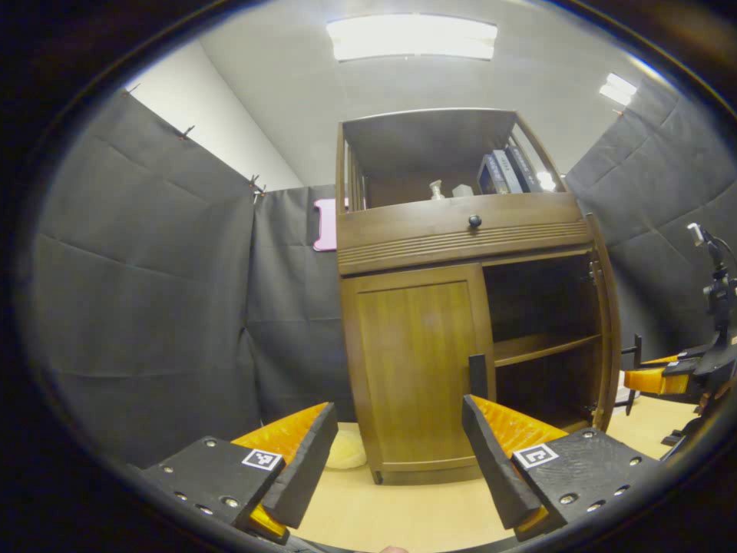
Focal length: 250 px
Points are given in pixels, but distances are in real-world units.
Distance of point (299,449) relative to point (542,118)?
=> 103.5 cm
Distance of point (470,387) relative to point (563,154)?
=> 99.0 cm
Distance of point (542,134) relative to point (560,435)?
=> 100.4 cm
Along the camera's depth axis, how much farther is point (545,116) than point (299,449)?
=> 41.2 cm
